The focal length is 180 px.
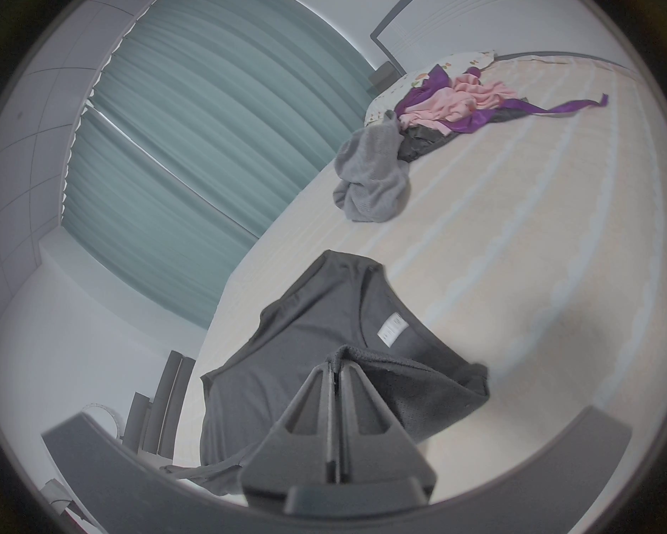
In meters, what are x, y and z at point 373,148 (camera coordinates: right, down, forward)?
(0.071, -0.209, 0.288)

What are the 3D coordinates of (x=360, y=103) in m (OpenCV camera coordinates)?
(0.211, -1.261, 1.124)

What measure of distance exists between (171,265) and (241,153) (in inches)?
54.96

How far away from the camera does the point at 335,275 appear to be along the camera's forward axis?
29.9cm

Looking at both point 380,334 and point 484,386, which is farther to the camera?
point 380,334

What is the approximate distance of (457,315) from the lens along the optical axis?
5.63 inches

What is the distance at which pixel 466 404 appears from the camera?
0.09 m

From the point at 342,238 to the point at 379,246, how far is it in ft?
0.37

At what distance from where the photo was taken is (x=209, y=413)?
35.1cm

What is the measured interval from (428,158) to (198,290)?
7.661ft

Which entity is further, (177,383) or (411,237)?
(177,383)

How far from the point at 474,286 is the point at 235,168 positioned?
1627mm

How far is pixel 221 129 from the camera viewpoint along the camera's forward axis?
104.9 cm

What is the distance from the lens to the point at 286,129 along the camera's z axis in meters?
1.16

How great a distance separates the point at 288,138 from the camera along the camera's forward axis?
3.931ft

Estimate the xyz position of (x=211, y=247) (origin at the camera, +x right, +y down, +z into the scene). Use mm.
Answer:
(-1169, -186, 1557)

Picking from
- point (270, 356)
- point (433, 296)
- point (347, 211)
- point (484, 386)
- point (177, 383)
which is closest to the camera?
point (484, 386)

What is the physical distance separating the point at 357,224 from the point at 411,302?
21.5 centimetres

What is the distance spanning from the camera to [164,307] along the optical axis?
6.006ft

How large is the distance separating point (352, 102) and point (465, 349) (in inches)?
65.09

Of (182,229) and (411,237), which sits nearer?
(411,237)

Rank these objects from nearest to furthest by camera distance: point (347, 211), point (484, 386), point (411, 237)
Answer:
point (484, 386) → point (411, 237) → point (347, 211)

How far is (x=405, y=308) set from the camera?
0.603ft
